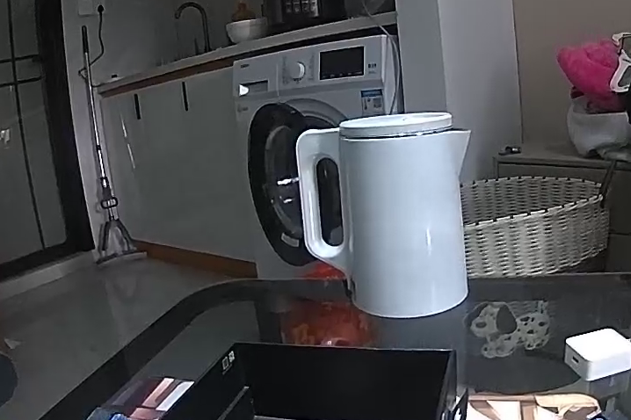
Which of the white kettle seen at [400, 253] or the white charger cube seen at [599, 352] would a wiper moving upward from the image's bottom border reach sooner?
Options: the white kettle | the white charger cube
the white charger cube

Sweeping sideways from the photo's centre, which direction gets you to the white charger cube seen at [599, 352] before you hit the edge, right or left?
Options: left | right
right

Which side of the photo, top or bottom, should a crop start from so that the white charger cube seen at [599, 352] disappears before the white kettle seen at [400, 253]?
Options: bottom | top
bottom

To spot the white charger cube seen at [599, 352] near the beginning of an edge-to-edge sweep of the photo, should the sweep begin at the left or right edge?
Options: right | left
right

